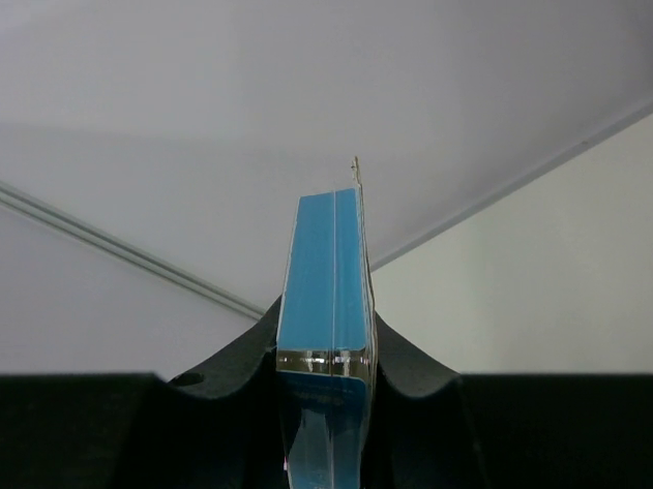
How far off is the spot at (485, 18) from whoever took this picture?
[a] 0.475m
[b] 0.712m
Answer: a
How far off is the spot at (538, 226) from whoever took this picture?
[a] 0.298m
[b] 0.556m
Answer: b
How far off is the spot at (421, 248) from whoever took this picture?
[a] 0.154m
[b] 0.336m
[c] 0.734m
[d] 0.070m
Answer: c
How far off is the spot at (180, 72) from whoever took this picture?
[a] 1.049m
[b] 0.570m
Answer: b
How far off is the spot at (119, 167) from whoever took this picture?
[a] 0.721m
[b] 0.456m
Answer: a
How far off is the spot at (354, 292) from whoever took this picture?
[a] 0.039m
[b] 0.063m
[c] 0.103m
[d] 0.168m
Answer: c
